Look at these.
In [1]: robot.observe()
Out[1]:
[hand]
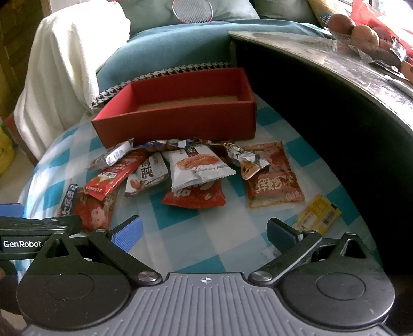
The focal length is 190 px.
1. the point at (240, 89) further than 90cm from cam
no
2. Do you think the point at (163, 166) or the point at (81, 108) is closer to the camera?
The point at (163, 166) is the nearer one.
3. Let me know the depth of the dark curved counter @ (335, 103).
Close to 18.7cm.
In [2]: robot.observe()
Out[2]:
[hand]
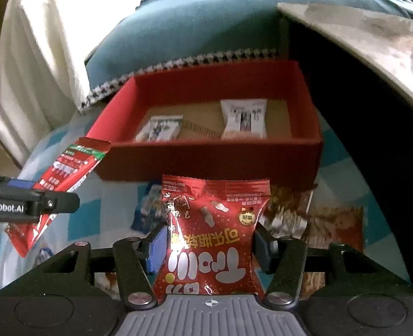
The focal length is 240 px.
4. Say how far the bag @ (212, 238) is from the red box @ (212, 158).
approx 12.6cm
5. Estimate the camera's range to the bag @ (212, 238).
13.3cm.
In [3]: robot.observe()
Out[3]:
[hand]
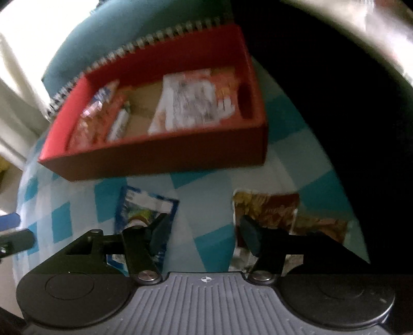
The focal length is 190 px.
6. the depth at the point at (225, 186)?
Estimated at 18.9cm.
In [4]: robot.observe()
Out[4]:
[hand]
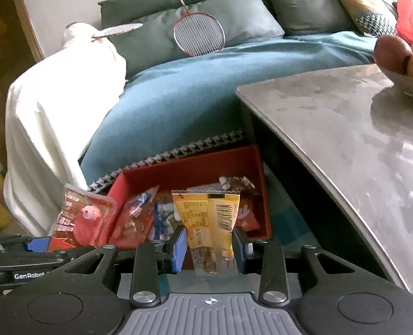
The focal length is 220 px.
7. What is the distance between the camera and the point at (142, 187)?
It's about 44.8cm away.
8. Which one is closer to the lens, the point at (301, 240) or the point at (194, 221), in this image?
It looks like the point at (194, 221) is nearer.
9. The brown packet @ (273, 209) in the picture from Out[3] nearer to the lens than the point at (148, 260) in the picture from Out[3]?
no
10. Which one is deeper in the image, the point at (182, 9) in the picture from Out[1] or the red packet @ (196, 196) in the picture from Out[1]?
That's the point at (182, 9) in the picture from Out[1].
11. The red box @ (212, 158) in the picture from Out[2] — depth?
Roughly 24.9cm.
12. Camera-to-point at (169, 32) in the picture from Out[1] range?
Somewhere near 44.5cm.
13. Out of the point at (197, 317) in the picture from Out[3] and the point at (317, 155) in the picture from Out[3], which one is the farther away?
My answer is the point at (317, 155) in the picture from Out[3].
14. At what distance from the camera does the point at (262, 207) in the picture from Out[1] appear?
The depth is 23.9cm.
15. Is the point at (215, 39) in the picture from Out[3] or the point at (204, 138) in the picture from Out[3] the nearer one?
The point at (204, 138) in the picture from Out[3] sits closer.
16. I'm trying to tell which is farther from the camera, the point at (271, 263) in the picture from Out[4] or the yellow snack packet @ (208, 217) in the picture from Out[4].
The yellow snack packet @ (208, 217) in the picture from Out[4].
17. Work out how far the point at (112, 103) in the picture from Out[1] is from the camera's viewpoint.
35.8cm or so.
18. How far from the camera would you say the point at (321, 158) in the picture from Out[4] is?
That's 19.6cm.
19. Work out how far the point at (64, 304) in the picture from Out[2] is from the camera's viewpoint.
It's roughly 4.6cm from the lens.
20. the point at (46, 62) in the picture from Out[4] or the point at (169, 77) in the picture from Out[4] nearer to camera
The point at (46, 62) in the picture from Out[4], I think.
